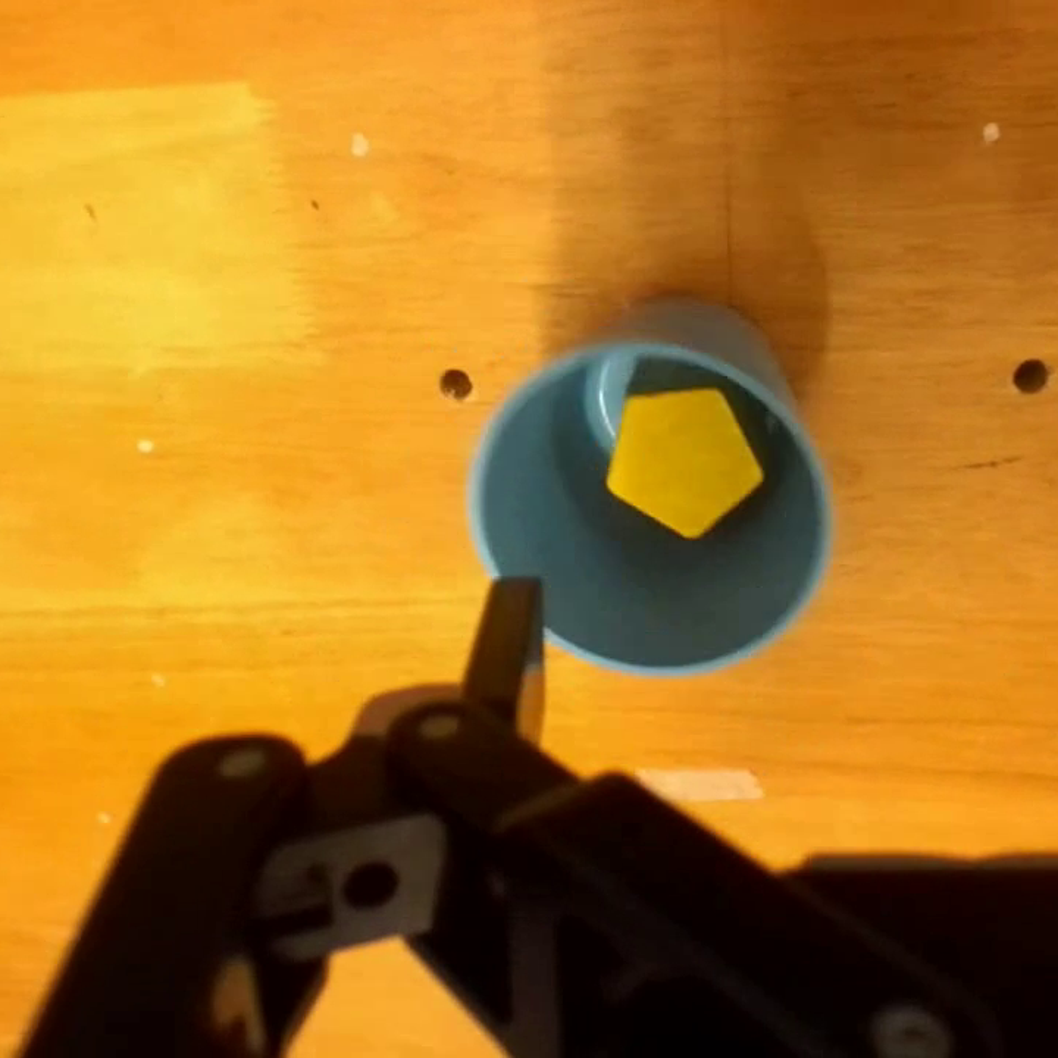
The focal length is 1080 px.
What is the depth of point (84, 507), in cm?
36.1
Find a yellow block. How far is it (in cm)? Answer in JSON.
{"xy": [686, 472], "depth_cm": 26.6}
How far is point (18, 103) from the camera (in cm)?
30.6
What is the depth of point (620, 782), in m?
0.098
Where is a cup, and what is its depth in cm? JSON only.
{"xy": [667, 604], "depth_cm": 27.1}
